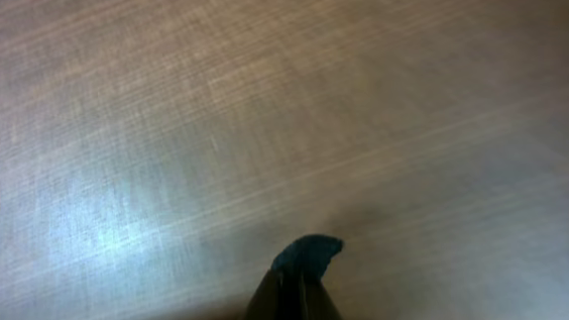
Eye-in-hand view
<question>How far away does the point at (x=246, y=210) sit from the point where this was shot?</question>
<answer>12.5cm</answer>
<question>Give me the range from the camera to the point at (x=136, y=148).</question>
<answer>13.0cm</answer>
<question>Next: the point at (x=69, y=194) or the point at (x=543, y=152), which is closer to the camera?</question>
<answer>the point at (x=543, y=152)</answer>
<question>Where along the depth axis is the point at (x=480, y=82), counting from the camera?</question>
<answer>11.3cm</answer>
